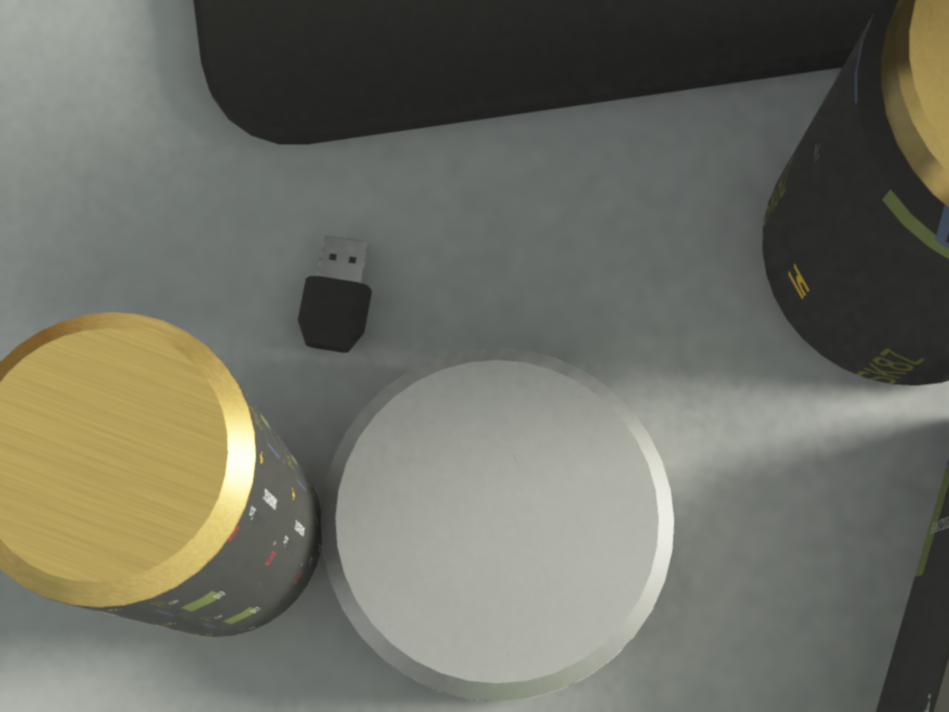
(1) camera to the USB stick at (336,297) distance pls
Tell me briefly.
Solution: I'd estimate 40.6 cm.
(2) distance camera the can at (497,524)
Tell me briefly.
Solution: About 36.8 cm from the camera.
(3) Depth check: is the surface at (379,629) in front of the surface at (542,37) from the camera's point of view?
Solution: yes
